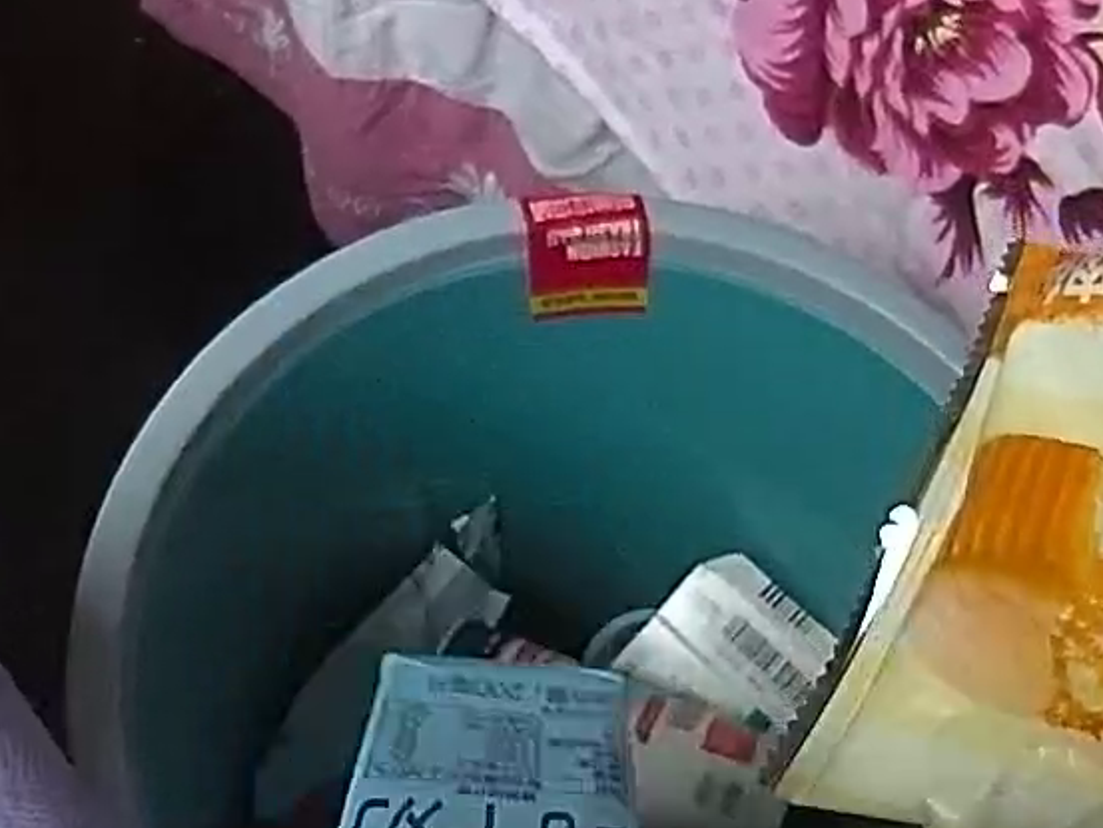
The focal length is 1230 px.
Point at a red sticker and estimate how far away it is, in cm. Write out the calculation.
Location: (587, 258)
Opposite edges: (526, 258), (653, 250)
Span in the image = √((653 − 526)² + (258 − 250)²) = 127 px
Actual span ≈ 3.2 cm
Distance = focal length × actual span / span in the image = 1230 × 3.2 / 127 = 31.0 cm
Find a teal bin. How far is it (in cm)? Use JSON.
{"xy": [168, 493], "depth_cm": 25.1}
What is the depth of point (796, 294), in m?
0.290
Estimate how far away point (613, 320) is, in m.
0.312
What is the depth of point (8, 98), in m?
0.917
